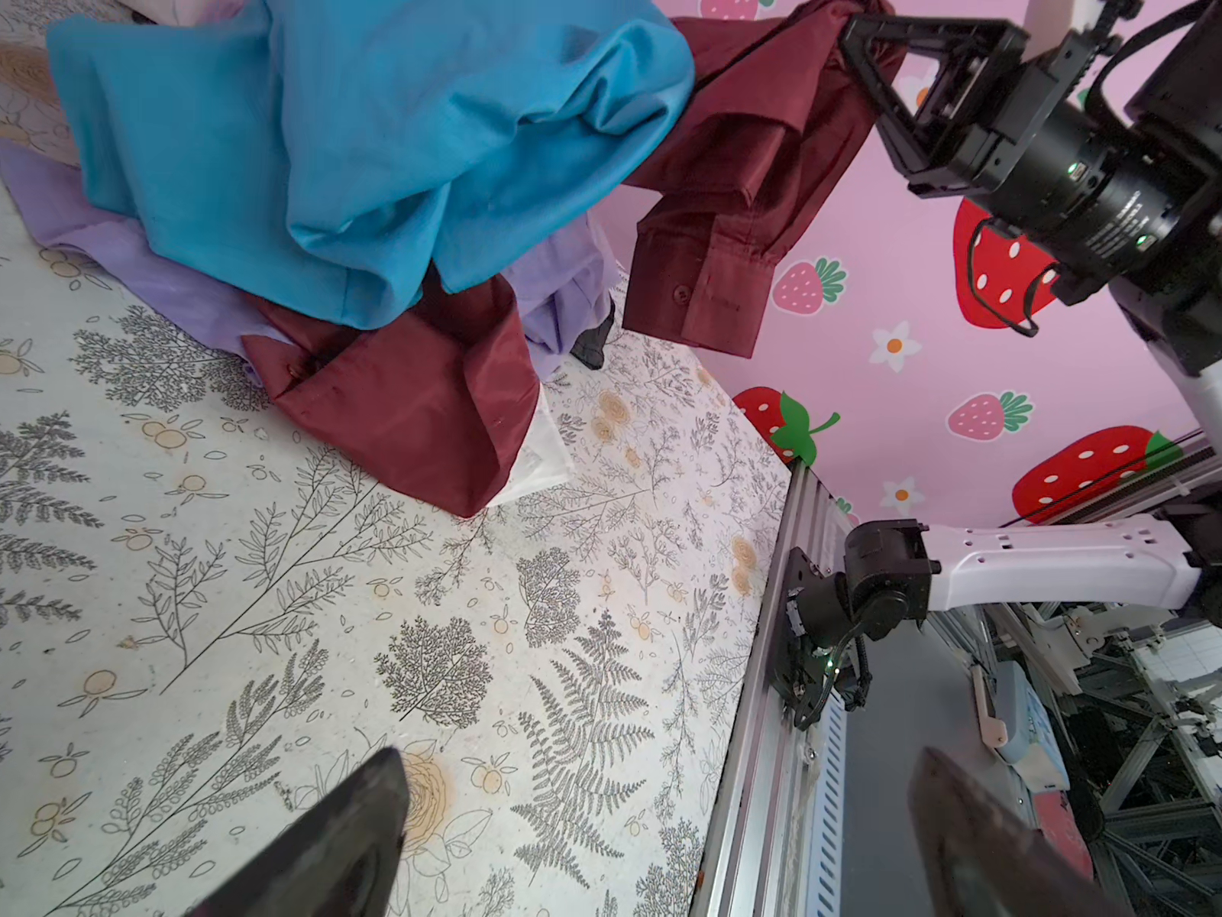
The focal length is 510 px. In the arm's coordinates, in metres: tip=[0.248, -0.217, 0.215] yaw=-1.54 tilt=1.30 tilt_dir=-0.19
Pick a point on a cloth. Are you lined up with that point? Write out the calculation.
Cloth: at (705, 293)
Spot straight below the gripper: (345, 902)
Error right in the picture ≈ 0.047 m
Error up in the picture ≈ 0.245 m
Picture right, in the arm's axes = (cos(yaw), sin(yaw)) = (cos(-1.54), sin(-1.54)) = (0.031, -1.000)
Picture up, in the arm's axes = (-sin(yaw), cos(yaw)) = (1.000, 0.031)
Move = error right * picture right + error up * picture up = 0.047 * (0.031, -1.000) + 0.245 * (1.000, 0.031) = (0.246, -0.039) m
Goal = tip + move = (0.248, -0.217) + (0.246, -0.039) = (0.494, -0.256) m
Length of the move = sqrt(0.246^2 + (-0.039)^2) = 0.249 m
Lined up (within 0.02 m)? 0.249 >= 0.02, so no
